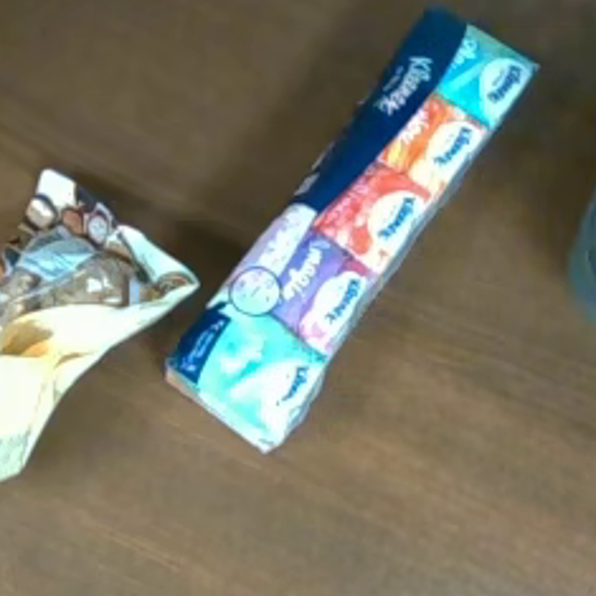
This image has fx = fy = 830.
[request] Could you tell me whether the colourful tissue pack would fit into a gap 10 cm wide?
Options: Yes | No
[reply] Yes
